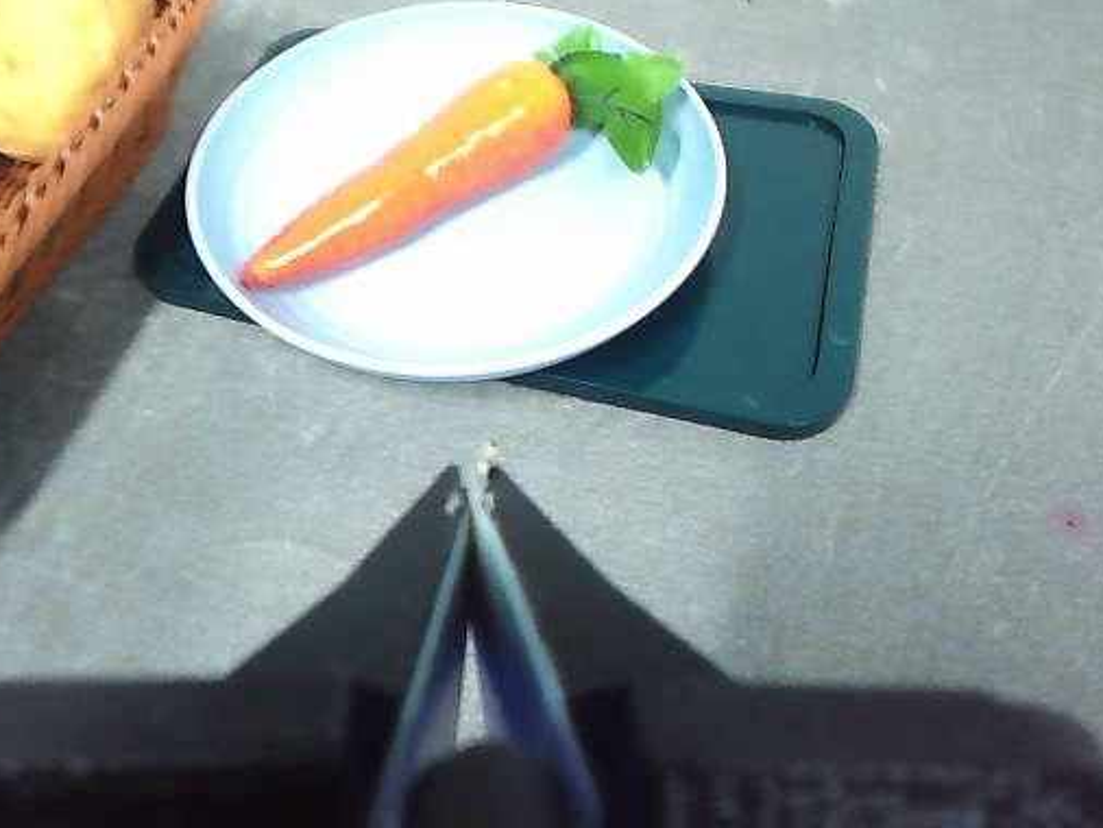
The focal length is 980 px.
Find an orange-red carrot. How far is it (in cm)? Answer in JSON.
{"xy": [508, 120], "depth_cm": 35.9}
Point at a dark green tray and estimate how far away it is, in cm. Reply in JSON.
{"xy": [750, 349], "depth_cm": 33.5}
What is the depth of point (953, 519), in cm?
29.8
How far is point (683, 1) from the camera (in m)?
0.465
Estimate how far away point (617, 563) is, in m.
0.296
